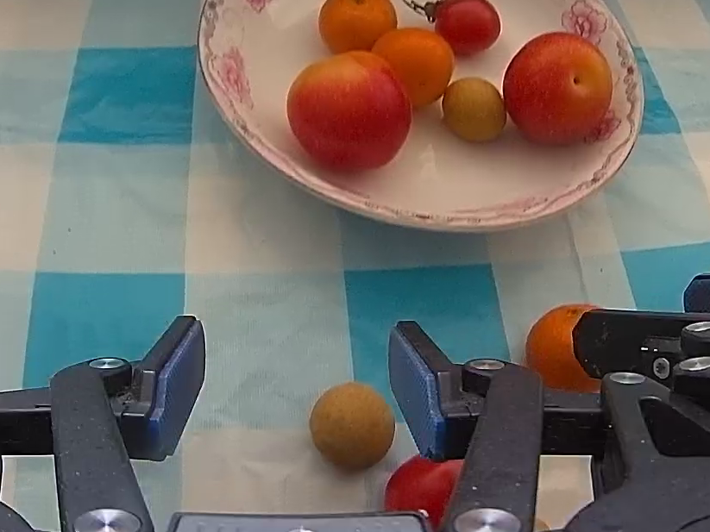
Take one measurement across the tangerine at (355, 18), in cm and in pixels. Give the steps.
Actual span ≈ 3.4 cm
Edges: (317, 23), (396, 14)
Apparent span = √((396 − 317)² + (23 − 14)²) = 80 px
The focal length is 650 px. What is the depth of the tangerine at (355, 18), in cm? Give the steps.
Distance = focal length × actual span / apparent span = 650 × 3.4 / 80 = 27.6 cm
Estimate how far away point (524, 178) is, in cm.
24.2
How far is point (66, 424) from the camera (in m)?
0.084
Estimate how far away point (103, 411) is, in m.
0.089
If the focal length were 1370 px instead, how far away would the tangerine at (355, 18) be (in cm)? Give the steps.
Distance = focal length × actual span / apparent span = 1370 × 3.4 / 80 = 58.2 cm
